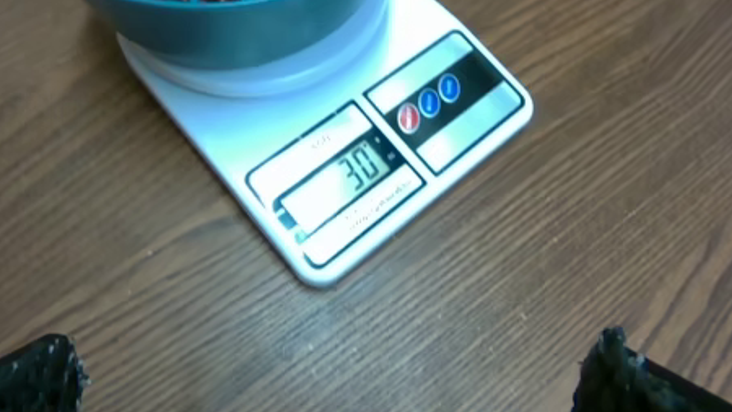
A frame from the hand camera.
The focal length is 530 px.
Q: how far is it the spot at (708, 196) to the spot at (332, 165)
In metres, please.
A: Straight line: 0.196 m.
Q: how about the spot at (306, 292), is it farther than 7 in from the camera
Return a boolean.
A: True
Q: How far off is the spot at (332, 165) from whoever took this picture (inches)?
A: Depth: 9.8 in.
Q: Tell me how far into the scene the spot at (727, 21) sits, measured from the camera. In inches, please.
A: 12.9 in, roughly.
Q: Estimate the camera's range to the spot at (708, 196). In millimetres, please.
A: 280 mm from the camera.
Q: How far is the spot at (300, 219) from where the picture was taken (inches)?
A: I'd estimate 9.4 in.
